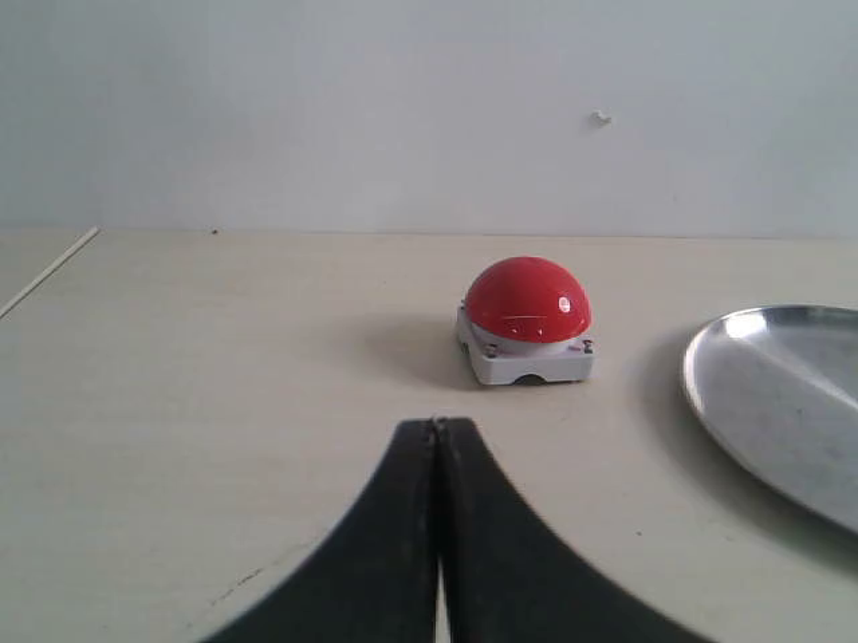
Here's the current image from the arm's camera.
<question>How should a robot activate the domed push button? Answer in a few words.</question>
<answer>Press straight down on the dome.</answer>
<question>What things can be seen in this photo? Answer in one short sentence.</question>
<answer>A red dome button on a white base, part of a round silver metal dish, and dark gripper fingers are seen at a light table with a pale wall behind it.</answer>
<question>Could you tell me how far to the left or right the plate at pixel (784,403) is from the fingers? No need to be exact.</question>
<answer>24 centimeters to the right.</answer>
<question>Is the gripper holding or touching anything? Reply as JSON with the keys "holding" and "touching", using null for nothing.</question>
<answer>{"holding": null, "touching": null}</answer>
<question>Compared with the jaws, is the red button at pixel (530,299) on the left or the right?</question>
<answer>Right.</answer>
